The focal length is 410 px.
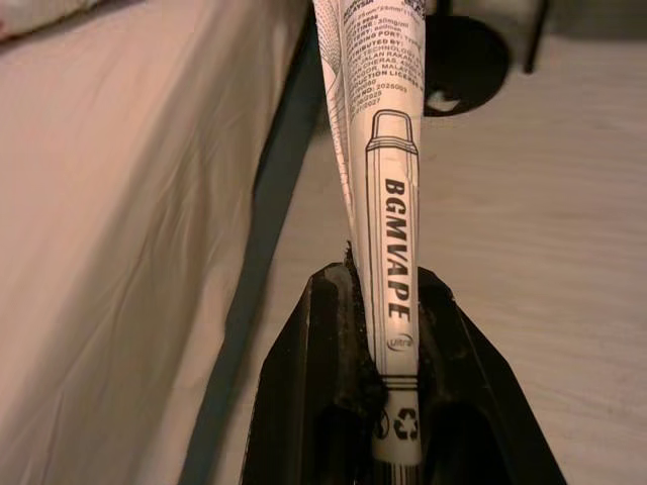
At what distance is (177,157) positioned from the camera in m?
0.437

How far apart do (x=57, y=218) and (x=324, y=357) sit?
0.410 m

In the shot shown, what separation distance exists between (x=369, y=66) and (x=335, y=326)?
0.169 ft

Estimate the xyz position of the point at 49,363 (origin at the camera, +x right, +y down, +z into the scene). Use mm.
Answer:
(-224, 103, 335)

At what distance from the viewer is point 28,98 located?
0.451 meters

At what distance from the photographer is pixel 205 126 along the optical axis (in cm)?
46.9

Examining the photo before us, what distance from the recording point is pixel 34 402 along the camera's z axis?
0.326 m

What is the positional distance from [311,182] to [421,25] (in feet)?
2.652

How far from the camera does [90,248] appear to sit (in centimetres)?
37.0

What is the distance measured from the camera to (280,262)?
817 mm

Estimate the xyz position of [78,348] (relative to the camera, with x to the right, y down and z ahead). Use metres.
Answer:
(-0.211, 0.095, 0.353)

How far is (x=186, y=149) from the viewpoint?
446 mm

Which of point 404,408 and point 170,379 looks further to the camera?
point 170,379

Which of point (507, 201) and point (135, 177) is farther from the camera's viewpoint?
point (507, 201)

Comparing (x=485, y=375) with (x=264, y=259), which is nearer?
(x=485, y=375)

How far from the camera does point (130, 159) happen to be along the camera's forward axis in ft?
1.339

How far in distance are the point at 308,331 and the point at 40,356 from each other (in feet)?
1.182

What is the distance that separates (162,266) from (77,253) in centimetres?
8.5

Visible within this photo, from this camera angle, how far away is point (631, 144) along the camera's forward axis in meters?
0.828

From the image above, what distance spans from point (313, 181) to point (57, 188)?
21.69 inches

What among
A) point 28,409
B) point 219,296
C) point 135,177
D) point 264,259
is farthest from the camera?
point 264,259

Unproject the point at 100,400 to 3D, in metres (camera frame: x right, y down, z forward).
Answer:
(-0.208, 0.152, 0.381)

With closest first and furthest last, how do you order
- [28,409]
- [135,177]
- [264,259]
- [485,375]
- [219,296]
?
[485,375]
[28,409]
[135,177]
[219,296]
[264,259]
